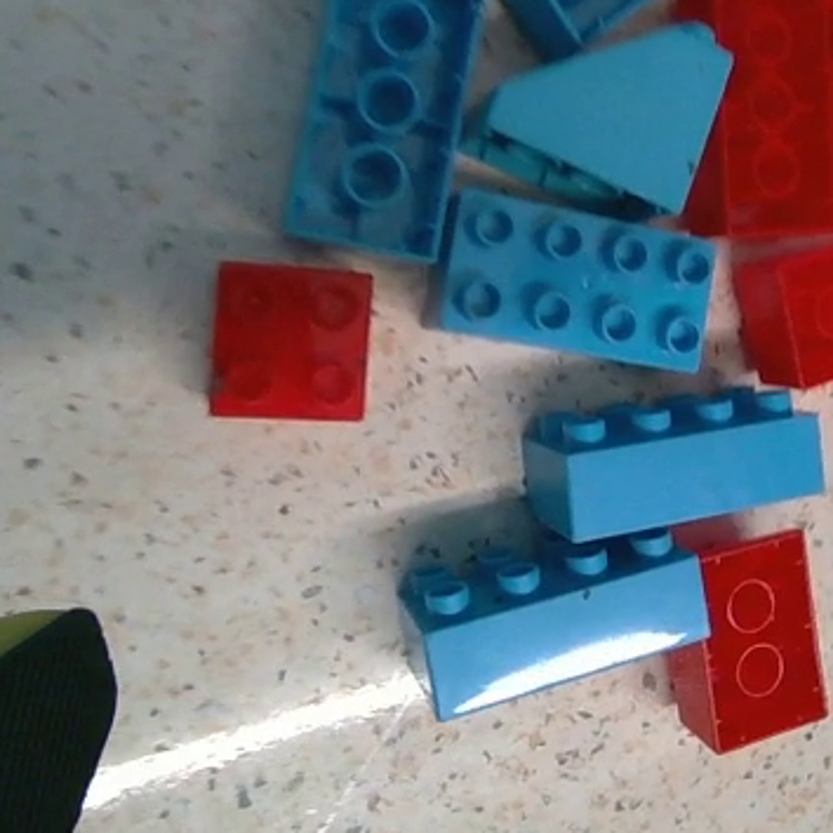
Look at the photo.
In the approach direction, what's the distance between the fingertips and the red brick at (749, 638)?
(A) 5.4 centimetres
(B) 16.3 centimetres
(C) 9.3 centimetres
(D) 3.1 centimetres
(C) 9.3 centimetres
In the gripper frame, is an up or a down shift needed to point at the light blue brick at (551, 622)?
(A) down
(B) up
(A) down
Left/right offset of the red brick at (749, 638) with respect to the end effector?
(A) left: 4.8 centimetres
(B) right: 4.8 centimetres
(B) right: 4.8 centimetres
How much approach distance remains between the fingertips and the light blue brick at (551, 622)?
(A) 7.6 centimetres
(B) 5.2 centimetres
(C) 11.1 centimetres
(A) 7.6 centimetres
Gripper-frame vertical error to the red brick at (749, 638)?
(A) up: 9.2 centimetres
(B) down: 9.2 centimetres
(B) down: 9.2 centimetres
